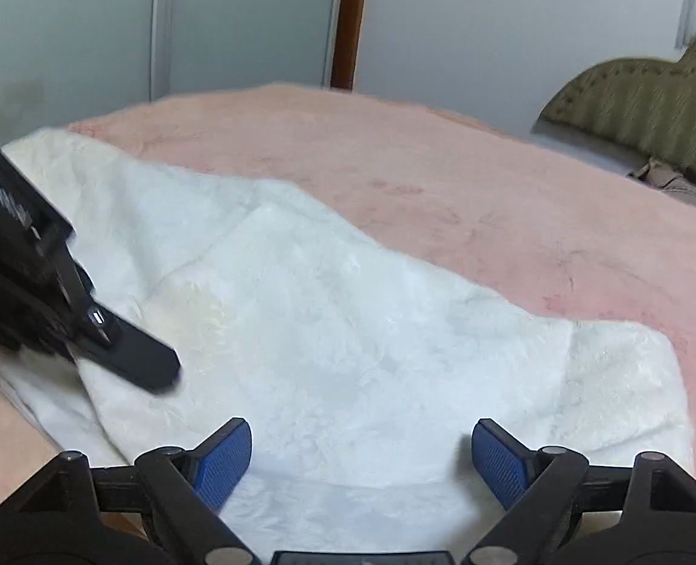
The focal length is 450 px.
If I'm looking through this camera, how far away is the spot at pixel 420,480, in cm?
Around 12.9 centimeters
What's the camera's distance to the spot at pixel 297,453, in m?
Around 0.135 meters
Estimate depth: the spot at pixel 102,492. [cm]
Around 7.9 centimeters
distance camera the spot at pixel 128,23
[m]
Around 0.812 meters
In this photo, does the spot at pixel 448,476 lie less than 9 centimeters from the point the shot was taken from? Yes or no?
No
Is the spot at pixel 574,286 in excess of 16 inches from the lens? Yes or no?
No
